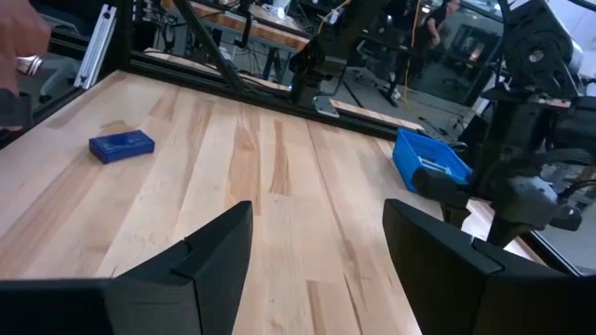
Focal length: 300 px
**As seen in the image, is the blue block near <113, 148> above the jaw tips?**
yes

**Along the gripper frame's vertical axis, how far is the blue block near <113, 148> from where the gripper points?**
down by 47 mm

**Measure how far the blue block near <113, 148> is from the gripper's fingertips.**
323 mm

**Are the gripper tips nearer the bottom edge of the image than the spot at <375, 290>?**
no

